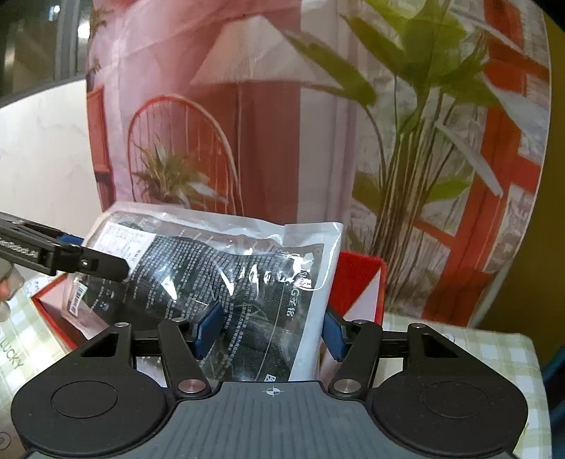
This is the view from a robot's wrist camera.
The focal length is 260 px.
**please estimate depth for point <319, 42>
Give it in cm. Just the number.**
30.3

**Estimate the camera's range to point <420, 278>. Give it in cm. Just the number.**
41.5

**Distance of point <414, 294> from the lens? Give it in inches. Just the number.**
17.2

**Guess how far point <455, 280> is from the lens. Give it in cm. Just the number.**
36.8

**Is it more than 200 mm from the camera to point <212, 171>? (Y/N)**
Y.

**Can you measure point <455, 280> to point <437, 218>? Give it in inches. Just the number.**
4.6

